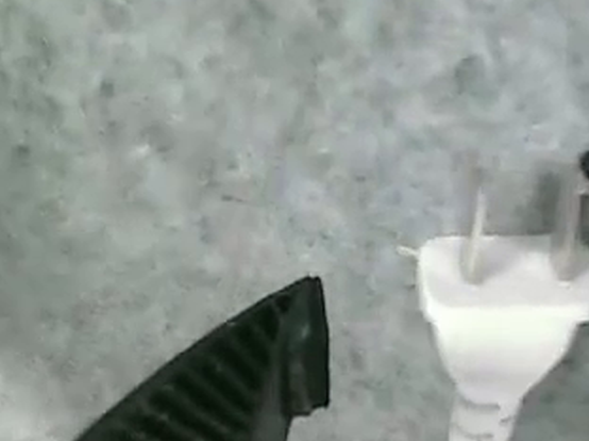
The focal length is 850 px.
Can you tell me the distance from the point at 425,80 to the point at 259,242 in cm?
4.9

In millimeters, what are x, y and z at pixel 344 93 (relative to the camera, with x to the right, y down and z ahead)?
(7, -19, 127)

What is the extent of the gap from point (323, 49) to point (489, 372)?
5.4cm

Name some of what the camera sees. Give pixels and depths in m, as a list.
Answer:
- two-prong plug (501,281): 0.119 m

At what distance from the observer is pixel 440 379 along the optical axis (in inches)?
5.73

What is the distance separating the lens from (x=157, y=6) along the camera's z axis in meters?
0.138

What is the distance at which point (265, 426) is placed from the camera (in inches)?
4.12

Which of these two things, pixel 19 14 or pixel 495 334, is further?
pixel 19 14

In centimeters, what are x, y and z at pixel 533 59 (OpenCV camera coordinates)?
(3.1, -2.1, 10.8)

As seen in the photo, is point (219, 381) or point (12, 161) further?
point (12, 161)

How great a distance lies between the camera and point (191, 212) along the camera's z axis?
0.158 m

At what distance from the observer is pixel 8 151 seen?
0.584 ft

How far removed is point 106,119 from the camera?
15.8 centimetres

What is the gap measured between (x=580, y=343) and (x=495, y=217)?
0.024m

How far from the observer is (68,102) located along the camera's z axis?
16.1 cm

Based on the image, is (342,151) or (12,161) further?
(12,161)

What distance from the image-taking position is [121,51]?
0.147 meters

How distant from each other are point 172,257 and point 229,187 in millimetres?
25
